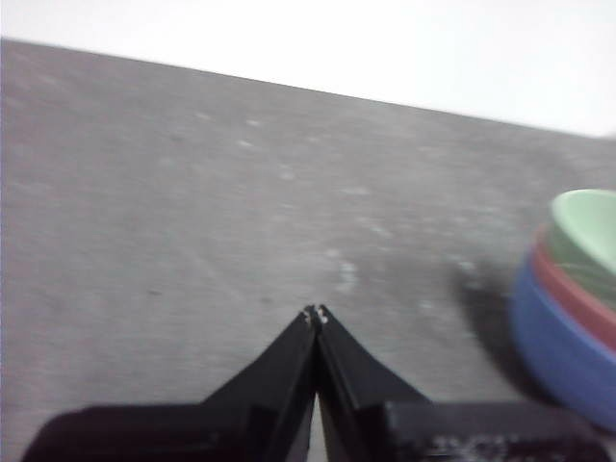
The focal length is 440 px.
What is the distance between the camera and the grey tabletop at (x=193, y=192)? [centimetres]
Estimated at 40.4cm.
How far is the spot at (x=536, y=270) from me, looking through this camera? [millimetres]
Looks like 276mm.
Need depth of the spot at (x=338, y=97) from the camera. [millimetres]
Maybe 770mm.
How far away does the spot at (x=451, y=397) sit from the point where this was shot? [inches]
Maybe 10.8in.
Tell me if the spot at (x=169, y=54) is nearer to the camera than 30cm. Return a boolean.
false
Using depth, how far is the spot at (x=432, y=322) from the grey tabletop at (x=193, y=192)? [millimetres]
They're about 238mm apart.
